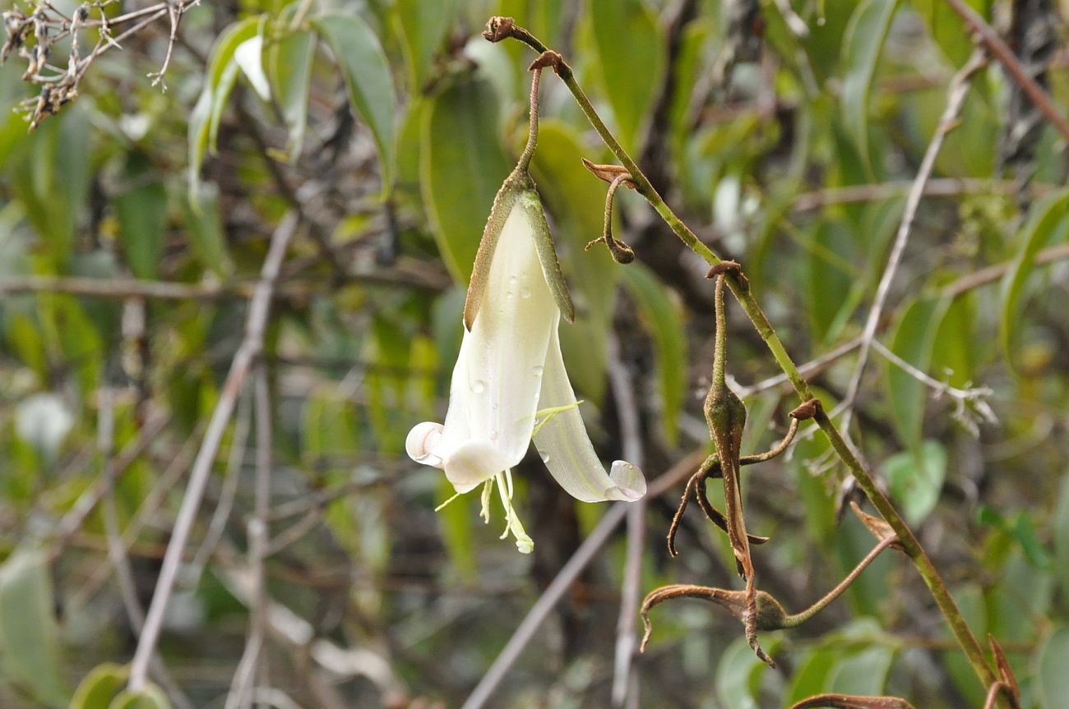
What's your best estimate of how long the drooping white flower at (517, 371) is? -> Maybe 5.5 cm.
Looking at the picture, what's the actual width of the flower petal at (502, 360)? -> Just about 1.2 cm.
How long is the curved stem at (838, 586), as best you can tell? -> 2.0 cm.
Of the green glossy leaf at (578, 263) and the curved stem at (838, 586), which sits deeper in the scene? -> I think the green glossy leaf.
